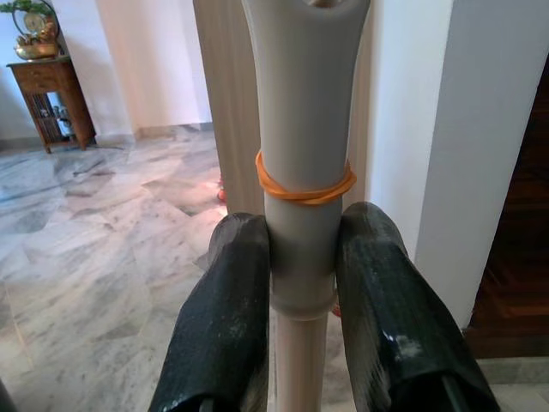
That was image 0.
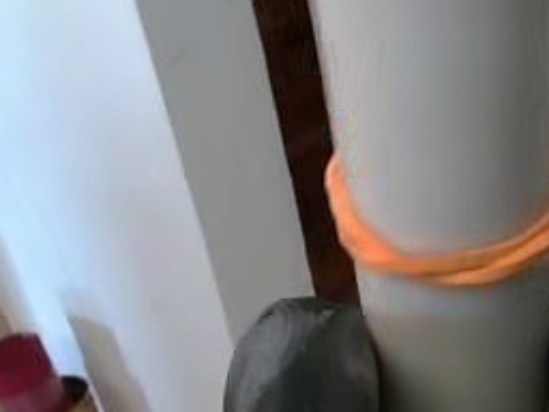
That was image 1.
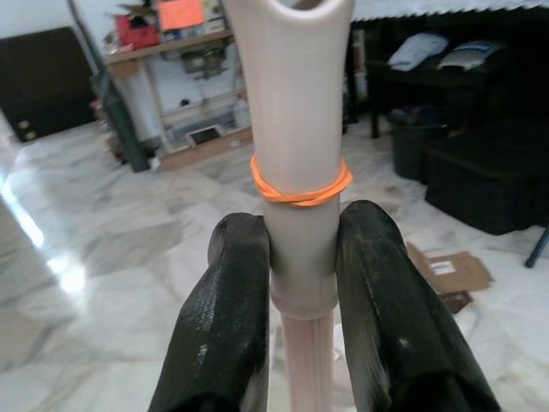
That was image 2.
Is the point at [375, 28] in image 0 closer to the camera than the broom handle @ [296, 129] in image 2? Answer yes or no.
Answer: no
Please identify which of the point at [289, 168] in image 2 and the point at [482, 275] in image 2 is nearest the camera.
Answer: the point at [289, 168] in image 2
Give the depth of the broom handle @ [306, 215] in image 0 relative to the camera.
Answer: 8.3 cm
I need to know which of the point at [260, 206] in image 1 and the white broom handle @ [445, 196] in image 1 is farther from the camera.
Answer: the point at [260, 206] in image 1
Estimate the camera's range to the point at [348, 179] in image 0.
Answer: 8.5 cm
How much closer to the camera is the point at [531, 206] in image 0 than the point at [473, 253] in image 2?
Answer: 23.6 cm
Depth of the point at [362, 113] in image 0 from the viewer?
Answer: 98.6 cm
